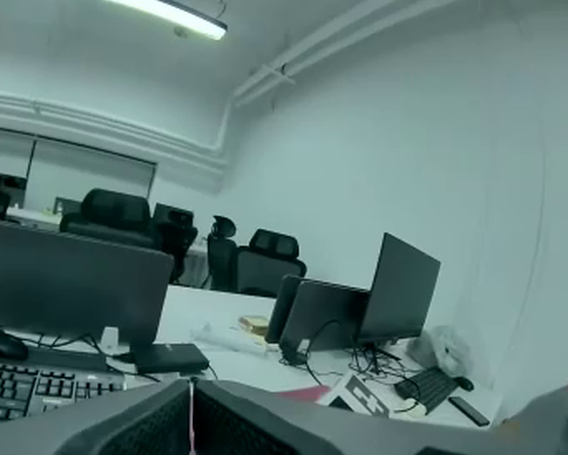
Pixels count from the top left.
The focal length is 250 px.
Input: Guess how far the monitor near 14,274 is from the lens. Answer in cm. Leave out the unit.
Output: 30.1
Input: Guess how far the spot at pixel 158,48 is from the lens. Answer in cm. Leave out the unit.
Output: 265.8
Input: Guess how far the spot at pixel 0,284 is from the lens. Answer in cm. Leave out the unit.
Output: 28.2
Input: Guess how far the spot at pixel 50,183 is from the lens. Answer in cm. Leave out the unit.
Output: 234.1
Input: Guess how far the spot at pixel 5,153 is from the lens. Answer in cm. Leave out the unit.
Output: 190.8
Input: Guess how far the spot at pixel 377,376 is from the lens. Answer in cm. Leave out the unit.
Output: 83.5
